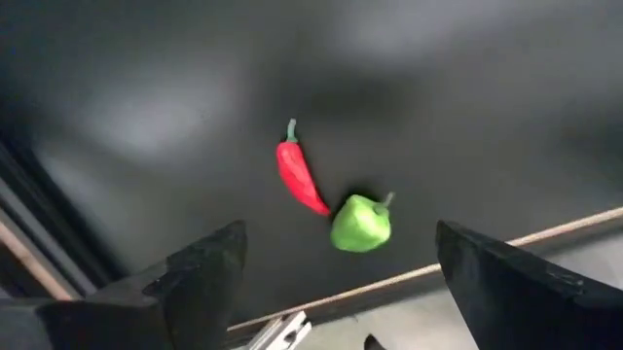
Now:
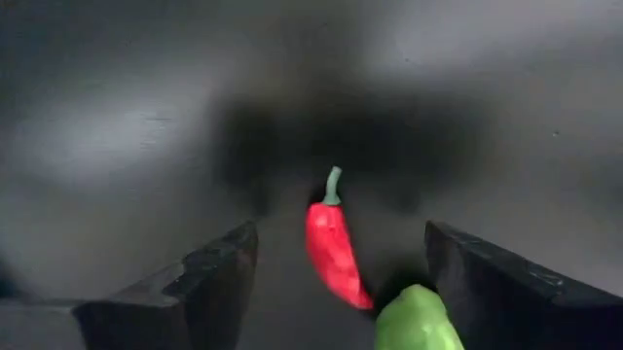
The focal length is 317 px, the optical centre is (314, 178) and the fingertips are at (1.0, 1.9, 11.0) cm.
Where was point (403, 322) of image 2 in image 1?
[345, 213]
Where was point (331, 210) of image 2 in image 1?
[292, 145]
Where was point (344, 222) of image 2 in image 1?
[301, 153]
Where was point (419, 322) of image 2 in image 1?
[352, 212]
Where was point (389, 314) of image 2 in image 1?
[336, 212]
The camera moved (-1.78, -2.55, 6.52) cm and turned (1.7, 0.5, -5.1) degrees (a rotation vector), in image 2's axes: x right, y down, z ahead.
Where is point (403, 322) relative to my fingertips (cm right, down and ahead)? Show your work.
Match in image 1: (345, 213)
Lens distortion: small
Without the rotation = (345, 213) rotated by (-1.7, -0.5, 5.1) degrees = (339, 225)
Shift in y = 225 − 322 = -97 px
Pixels from centre = 225 − 178 = 47 px
Depth = (focal length × move down − pixels from centre × move ahead) ÷ shift = (317 × (-2.55) − 47 × 6.52) ÷ (-97) = (-808.35 − 306.44) ÷ (-97) = -1114.79 ÷ (-97) = 11.5 cm
Right of the camera = (x − centre x) × depth ÷ focal length = (403 − 314) × 11.5 ÷ 317 = 3.2 cm
Down from the camera = (y − centre y) × depth ÷ focal length = (322 − 178) × 11.5 ÷ 317 = 5.2 cm
Offset = (right, down, depth) − fingertips = (3.2, 5.2, 11.5) − (1.0, 1.9, 11.0) = (2.2, 3.3, 0.5) cm
Would the fingertips close on that exact spot? no
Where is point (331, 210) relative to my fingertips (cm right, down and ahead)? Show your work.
Match in image 1: (292, 145)
Lens distortion: small
Without the rotation = (292, 145) rotated by (-1.7, -0.5, 5.1) degrees = (292, 153)
Shift in y = 153 − 210 = -57 px
Pixels from centre = 153 − 178 = -25 px
Depth = (focal length × move down − pixels from centre × move ahead) ÷ shift = (317 × (-2.55) − (-25) × 6.52) ÷ (-57) = (-808.35 − (-163)) ÷ (-57) = -645.35 ÷ (-57) = 11.3 cm
Right of the camera = (x − centre x) × depth ÷ focal length = (331 − 314) × 11.3 ÷ 317 = 0.6 cm
Down from the camera = (y − centre y) × depth ÷ focal length = (210 − 178) × 11.3 ÷ 317 = 1.1 cm
Offset = (right, down, depth) − fingertips = (0.6, 1.1, 11.3) − (1.0, 1.9, 11.0) = (-0.4, -0.8, 0.3) cm
Would the fingertips close on that exact spot? maybe
